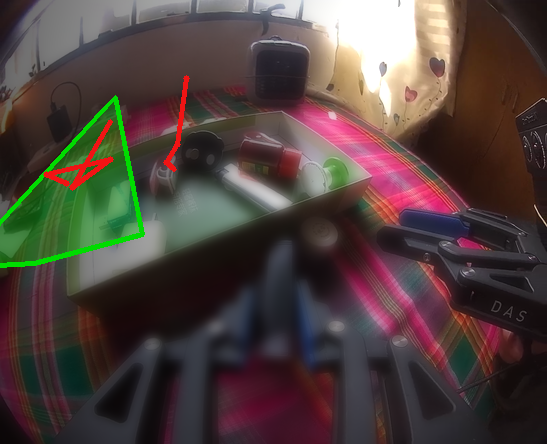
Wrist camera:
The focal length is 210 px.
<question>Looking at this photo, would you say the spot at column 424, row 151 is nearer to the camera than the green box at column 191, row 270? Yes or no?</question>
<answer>no</answer>
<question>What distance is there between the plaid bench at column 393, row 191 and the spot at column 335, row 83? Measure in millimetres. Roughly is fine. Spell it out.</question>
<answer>four hundred sixty-eight millimetres</answer>
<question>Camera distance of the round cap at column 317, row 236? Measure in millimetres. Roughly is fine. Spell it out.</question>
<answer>one hundred thirty-eight millimetres</answer>
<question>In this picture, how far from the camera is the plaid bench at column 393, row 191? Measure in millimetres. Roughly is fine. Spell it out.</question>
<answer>two hundred thirteen millimetres</answer>
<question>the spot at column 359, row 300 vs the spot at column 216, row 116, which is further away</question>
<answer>the spot at column 216, row 116</answer>
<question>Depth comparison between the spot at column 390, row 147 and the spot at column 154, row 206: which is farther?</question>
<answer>the spot at column 390, row 147</answer>
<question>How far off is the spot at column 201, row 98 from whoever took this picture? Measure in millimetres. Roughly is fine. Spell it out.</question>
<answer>three hundred sixty-eight millimetres</answer>
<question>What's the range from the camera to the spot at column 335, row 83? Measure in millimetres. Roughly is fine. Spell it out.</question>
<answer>four hundred seventy-nine millimetres</answer>
